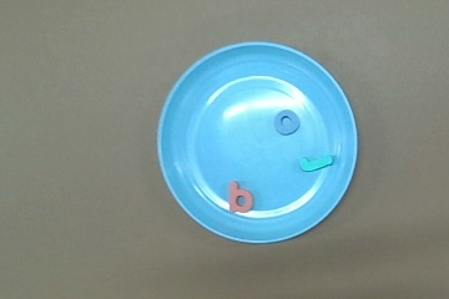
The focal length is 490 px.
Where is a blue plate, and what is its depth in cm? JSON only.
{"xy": [260, 133], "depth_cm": 49.6}
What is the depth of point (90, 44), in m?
0.496
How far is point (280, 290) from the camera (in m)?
0.520
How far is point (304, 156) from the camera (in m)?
0.497
